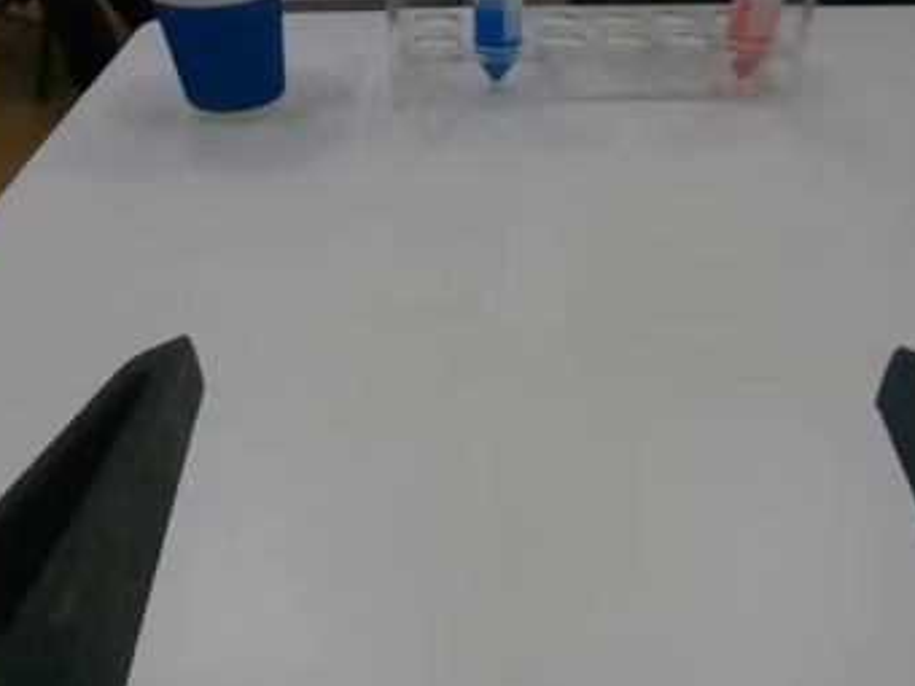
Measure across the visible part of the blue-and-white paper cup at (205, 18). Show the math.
Actual size ≈ 6.4 cm
Edges: (160, 20), (281, 16)
Size in the image = sqrt((281 - 160)^2 + (20 - 16)^2) = 121 px
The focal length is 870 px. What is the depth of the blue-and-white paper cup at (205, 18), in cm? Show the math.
Distance from the camera = focal length * actual size / size in the image = 870 * 6.4 / 121 = 46.0 cm
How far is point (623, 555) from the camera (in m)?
0.274
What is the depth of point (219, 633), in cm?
25.6
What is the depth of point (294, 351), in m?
0.351
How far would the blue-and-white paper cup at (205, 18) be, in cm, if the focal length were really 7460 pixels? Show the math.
Distance from the camera = focal length * actual size / size in the image = 7460 * 6.4 / 121 = 394.6 cm
